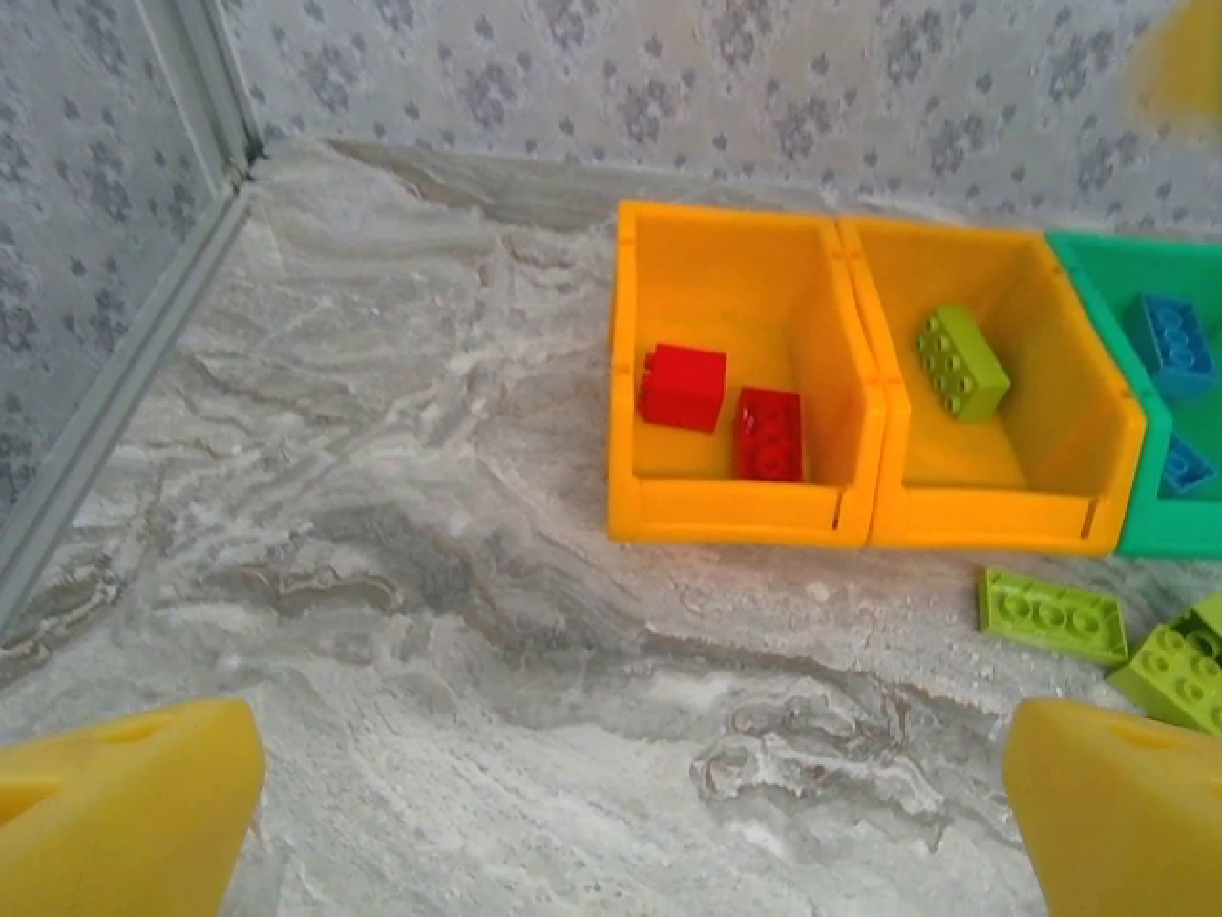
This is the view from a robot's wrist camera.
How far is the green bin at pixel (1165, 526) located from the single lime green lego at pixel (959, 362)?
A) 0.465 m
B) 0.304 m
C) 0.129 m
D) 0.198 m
C)
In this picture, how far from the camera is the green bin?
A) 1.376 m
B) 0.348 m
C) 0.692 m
B)
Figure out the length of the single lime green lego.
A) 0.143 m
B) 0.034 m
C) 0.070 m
C)
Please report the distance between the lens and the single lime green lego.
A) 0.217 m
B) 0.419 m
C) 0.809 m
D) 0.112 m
B)
